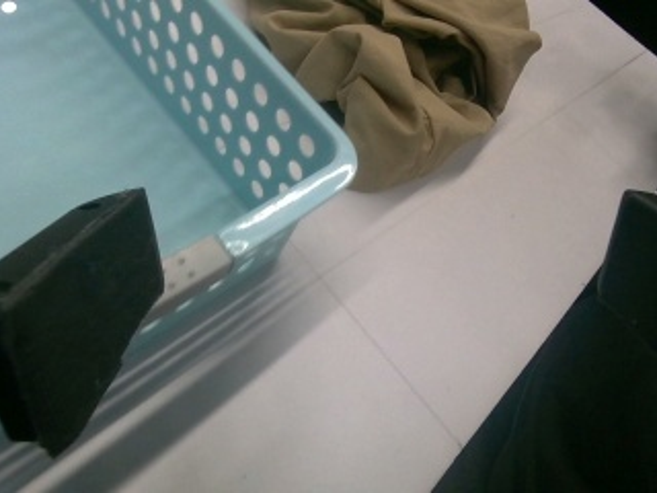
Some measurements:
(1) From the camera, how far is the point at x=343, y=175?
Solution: About 0.16 m.
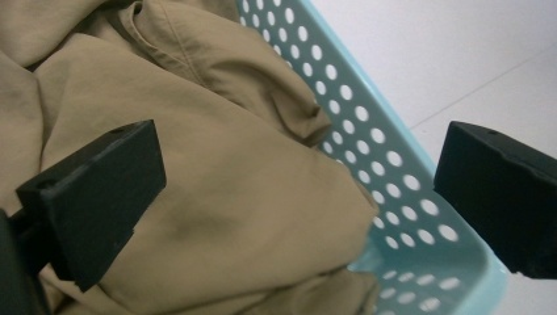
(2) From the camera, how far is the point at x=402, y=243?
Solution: About 0.17 m.
